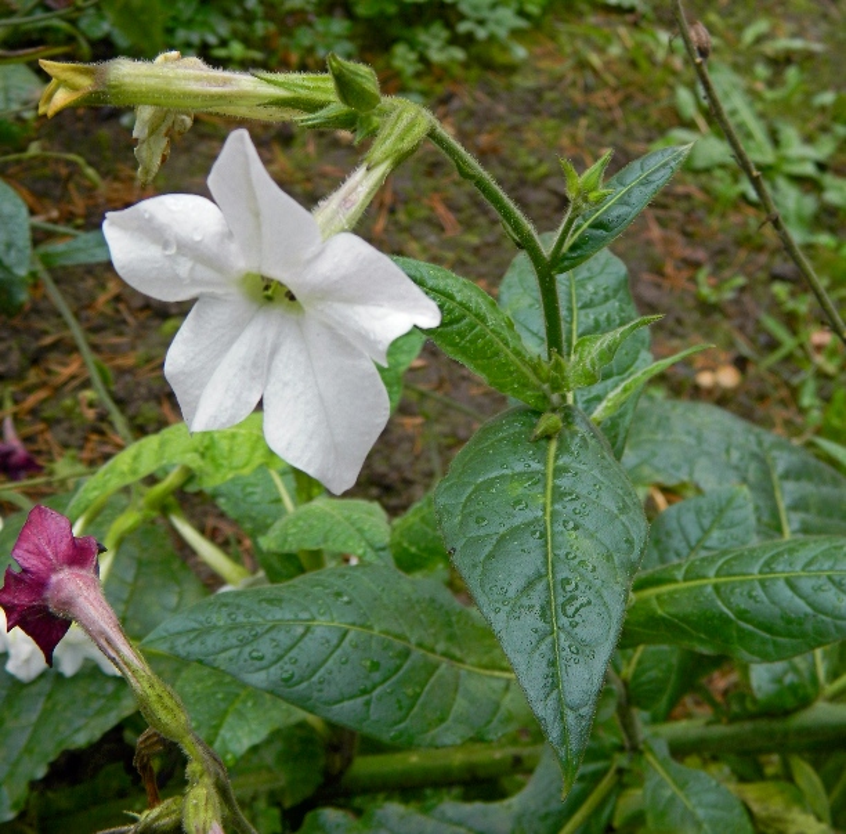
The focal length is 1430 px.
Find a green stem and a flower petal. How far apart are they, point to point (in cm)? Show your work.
Green stem: pixel (513, 228), depth ≈ 24.4 cm
Flower petal: pixel (324, 404), depth ≈ 22.4 cm
Gap across the image ≈ 4.3 cm
Depth gap = 24.4 - 22.4 = 2.0 cm
Straight-line distance = sqrt(gap across the image^2 + depth gap^2) = sqrt(4.3^2 + 2.0^2) = 4.7 cm
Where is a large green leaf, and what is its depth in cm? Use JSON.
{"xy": [358, 653], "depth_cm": 28.4}
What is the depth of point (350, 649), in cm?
28.4
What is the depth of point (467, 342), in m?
0.246
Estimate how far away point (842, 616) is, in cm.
26.7
